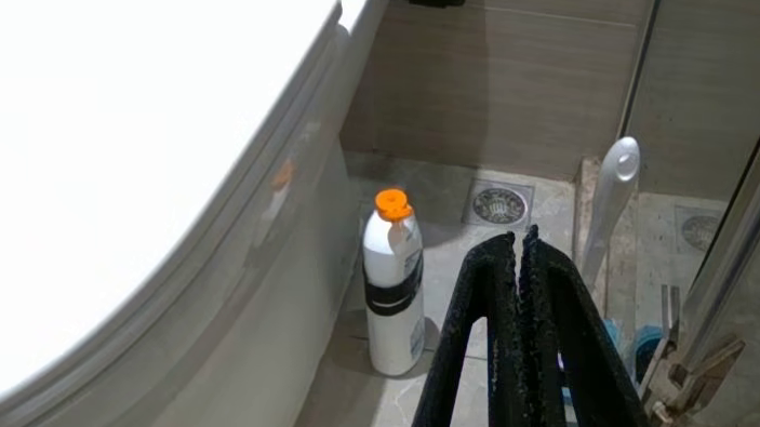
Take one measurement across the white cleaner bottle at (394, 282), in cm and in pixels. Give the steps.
True size ~ 5.8 cm
Edge pixels: (364, 283), (422, 282)
Size in pixels = sqrt((422 - 364)**2 + (283 - 282)**2) = 58 px
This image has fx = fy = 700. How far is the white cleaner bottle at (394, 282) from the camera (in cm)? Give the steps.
Depth = focal length * true size / size in pixels = 700 * 5.8 / 58 = 70.0 cm
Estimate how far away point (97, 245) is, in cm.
37.2
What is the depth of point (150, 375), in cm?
40.1
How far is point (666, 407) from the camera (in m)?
0.492
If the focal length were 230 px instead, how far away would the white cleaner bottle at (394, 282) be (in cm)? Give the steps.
Depth = focal length * true size / size in pixels = 230 * 5.8 / 58 = 23.0 cm
